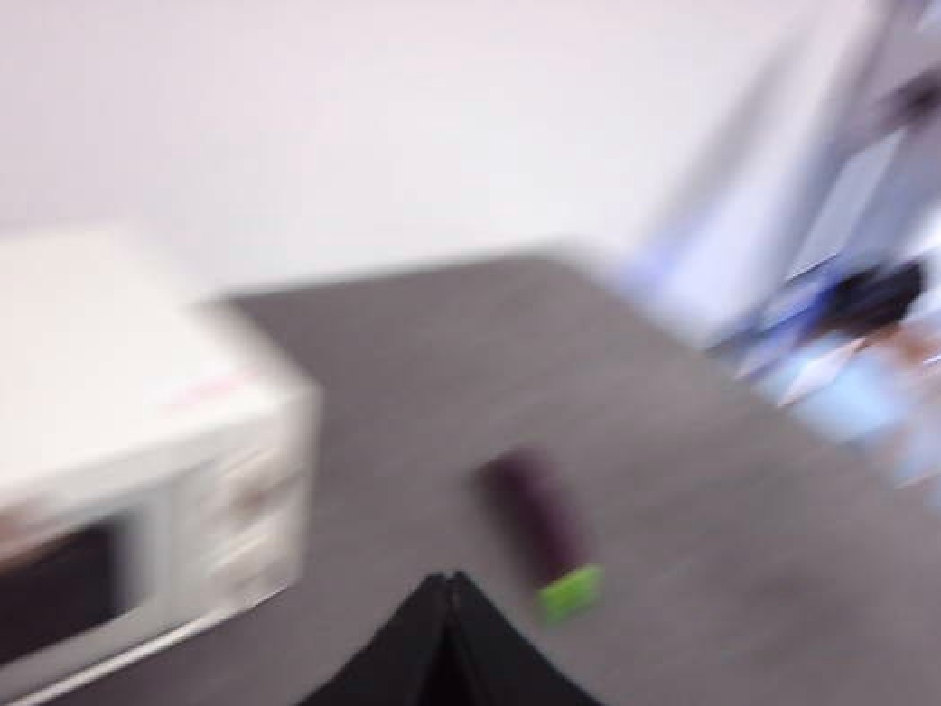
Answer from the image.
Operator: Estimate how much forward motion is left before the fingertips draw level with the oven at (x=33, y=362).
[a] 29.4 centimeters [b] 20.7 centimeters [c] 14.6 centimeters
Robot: [a]
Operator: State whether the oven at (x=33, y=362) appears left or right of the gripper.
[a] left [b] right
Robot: [a]
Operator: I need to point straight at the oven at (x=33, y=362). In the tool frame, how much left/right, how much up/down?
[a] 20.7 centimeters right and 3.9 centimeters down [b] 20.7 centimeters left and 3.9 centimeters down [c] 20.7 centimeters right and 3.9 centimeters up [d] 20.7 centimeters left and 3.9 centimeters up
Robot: [b]
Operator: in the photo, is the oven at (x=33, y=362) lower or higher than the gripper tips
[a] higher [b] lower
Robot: [a]
